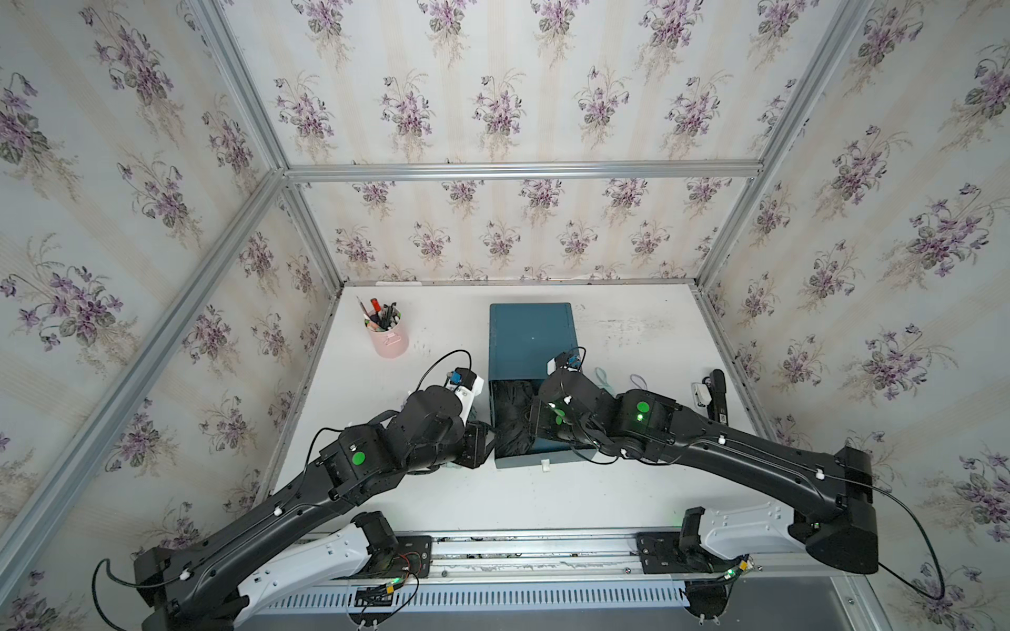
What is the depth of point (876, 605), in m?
0.707
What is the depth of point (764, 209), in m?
1.005
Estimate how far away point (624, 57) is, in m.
0.813
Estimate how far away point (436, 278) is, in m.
1.257
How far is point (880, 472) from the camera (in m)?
0.718
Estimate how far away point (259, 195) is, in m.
0.861
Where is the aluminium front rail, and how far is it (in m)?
(451, 558), 0.762 m
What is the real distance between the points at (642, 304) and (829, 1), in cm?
75.2
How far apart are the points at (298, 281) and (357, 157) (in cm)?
38.1
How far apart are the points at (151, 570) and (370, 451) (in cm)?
23.7
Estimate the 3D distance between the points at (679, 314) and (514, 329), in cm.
59.7
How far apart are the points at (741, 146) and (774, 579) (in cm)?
95.4
